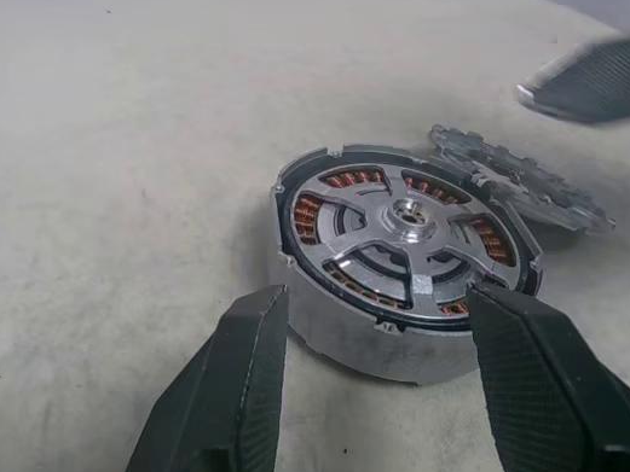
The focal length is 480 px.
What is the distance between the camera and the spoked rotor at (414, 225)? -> Its depth is about 16.0 cm.
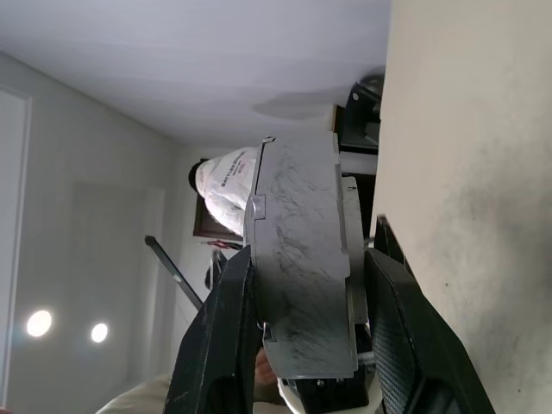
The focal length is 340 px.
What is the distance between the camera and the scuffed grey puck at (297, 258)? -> Its depth is about 8.9 cm.
